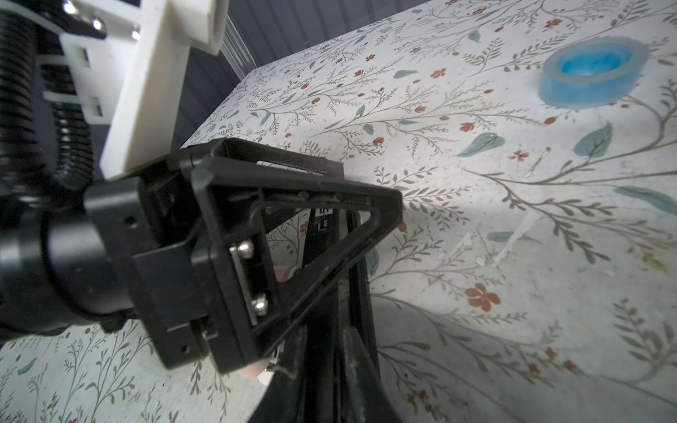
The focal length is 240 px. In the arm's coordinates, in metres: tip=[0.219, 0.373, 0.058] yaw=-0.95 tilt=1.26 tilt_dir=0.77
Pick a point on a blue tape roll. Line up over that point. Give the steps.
Blue tape roll: at (605, 77)
Where the gripper would land: (323, 341)
Gap right in the image ≈ 0.185 m
Gap up in the image ≈ 0.131 m
Image right, in the arm's axes = (cos(yaw), sin(yaw)) = (cos(-0.95), sin(-0.95)) = (0.582, -0.813)
Image up, in the arm's axes = (-sin(yaw), cos(yaw)) = (0.813, 0.582)
Move = gap right × image right + gap up × image up = 0.185 × (0.582, -0.813) + 0.131 × (0.813, 0.582) = (0.214, -0.074) m
New position = tip + move = (0.219, 0.373) + (0.214, -0.074) = (0.433, 0.299) m
Length of the move = √(0.214² + (-0.074)²) = 0.226 m
Lined up to begin with (within 0.02 m)? 0.226 ≥ 0.02, so no
